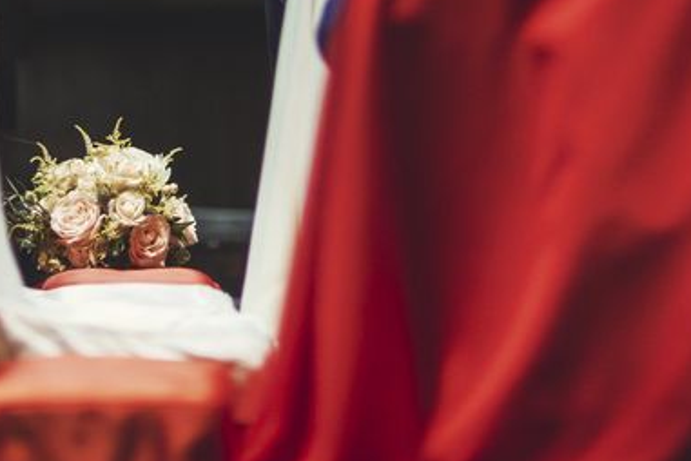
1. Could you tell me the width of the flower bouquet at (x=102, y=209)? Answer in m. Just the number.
0.25
